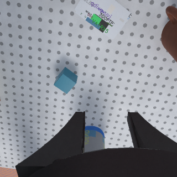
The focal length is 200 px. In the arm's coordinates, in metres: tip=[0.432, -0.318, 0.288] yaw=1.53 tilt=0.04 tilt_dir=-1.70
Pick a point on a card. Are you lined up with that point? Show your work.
Card: pixel (104, 15)
Spot straight below the gripper: (100, 16)
Offset right in the picture ≈ 0.005 m
Offset up in the picture ≈ 0.000 m
Picture right, in the arm's axes = (cos(yaw), sin(yaw)) = (cos(1.53), sin(1.53)) = (0.041, 0.999)
Picture up, in the arm's axes = (-sin(yaw), cos(yaw)) = (-0.999, 0.041)
Move = offset right × picture right + offset up × picture up = 0.005 × (0.041, 0.999) + 0.000 × (-0.999, 0.041) = (0.000, 0.005) m
Target = tip + move = (0.432, -0.318) + (0.000, 0.005) = (0.432, -0.313) m
Distance to move = √(0.000² + 0.005²) = 0.005 m
Lined up (within 0.02 m)? 0.005 < 0.02, so yes
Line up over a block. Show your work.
Block: pixel (66, 80)
Spot straight below the gripper: (100, 16)
Offset right in the picture ≈ -0.063 m
Offset up in the picture ≈ -0.111 m
Picture right, in the arm's axes = (cos(yaw), sin(yaw)) = (cos(1.53), sin(1.53)) = (0.041, 0.999)
Picture up, in the arm's axes = (-sin(yaw), cos(yaw)) = (-0.999, 0.041)
Move = offset right × picture right + offset up × picture up = -0.063 × (0.041, 0.999) + (-0.111) × (-0.999, 0.041) = (0.108, -0.067) m
Target = tip + move = (0.432, -0.318) + (0.108, -0.067) = (0.540, -0.385) m
Distance to move = √(0.108² + (-0.067)²) = 0.127 m
Lined up before the move (within 0.02 m)? 0.127 ≥ 0.02, so no
